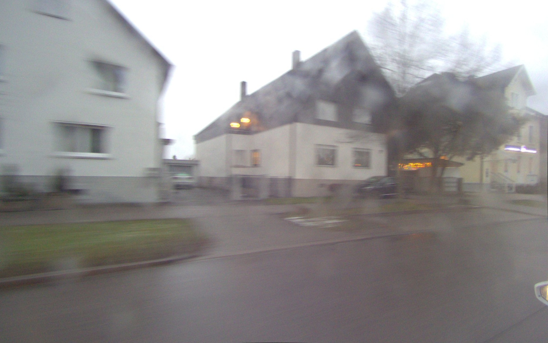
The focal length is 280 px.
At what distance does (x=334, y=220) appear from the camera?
874 cm

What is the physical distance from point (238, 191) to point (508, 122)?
1830cm

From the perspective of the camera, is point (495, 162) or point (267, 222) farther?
point (495, 162)

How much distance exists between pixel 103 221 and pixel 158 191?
611 cm

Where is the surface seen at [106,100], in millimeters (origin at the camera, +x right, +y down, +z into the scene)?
(-7417, -3077, 12259)

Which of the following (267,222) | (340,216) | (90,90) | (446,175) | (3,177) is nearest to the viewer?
(267,222)

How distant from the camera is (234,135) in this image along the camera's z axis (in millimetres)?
22300

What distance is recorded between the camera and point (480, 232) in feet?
26.1

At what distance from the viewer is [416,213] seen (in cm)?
1117

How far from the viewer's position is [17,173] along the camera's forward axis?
35.4ft

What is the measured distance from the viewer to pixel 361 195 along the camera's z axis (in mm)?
17615

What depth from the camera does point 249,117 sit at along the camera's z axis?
75.2 feet

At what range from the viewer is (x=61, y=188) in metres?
11.0

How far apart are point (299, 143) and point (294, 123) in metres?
1.17

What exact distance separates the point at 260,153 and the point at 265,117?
2615mm

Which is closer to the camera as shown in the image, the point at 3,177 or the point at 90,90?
the point at 3,177

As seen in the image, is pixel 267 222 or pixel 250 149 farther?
pixel 250 149

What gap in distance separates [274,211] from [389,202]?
558 centimetres

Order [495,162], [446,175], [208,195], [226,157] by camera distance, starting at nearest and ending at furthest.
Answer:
[208,195] < [226,157] < [446,175] < [495,162]

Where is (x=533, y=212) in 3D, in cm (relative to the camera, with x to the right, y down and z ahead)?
(1217, 177, 1331)

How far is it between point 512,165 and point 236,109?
30.5 meters

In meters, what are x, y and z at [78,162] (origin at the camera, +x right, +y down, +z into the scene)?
(-8.30, -0.46, 11.82)

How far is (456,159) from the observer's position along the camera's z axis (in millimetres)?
29859
